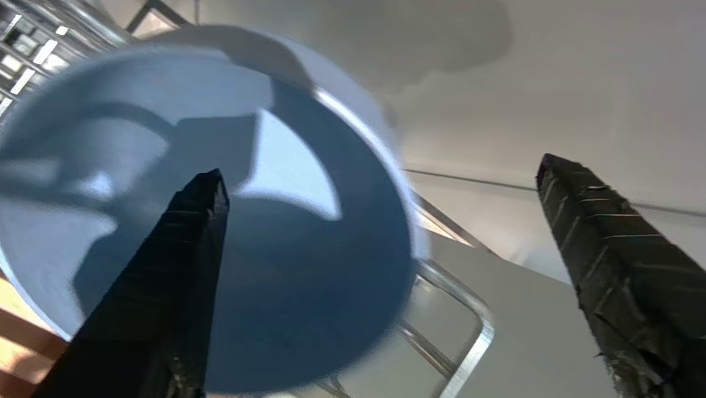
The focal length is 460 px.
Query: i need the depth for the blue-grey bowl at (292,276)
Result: approx. 18.5 centimetres
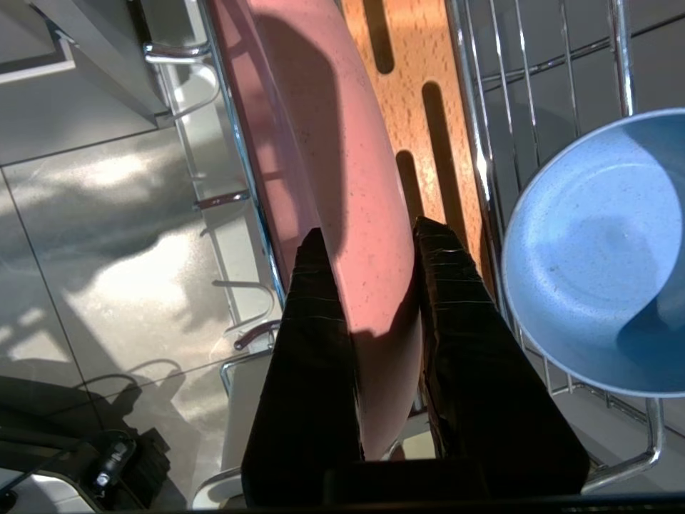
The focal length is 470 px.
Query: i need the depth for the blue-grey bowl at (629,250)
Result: approx. 22.9 centimetres
